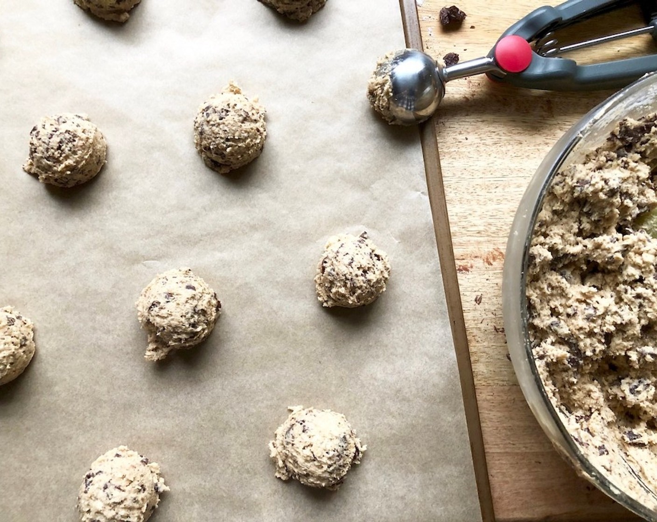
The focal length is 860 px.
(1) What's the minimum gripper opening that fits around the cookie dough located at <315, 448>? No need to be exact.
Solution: Approximately 5cm
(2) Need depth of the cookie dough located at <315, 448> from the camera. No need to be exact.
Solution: Approximately 45cm
